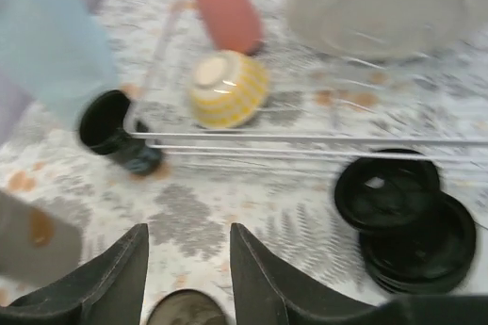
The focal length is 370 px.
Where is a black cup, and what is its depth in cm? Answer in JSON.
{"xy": [127, 151], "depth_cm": 48.2}
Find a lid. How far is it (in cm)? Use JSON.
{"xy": [384, 196], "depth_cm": 33.4}
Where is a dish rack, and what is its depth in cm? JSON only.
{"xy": [334, 110], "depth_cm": 46.2}
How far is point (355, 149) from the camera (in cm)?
42.8
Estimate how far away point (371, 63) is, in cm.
46.7
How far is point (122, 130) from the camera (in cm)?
45.7
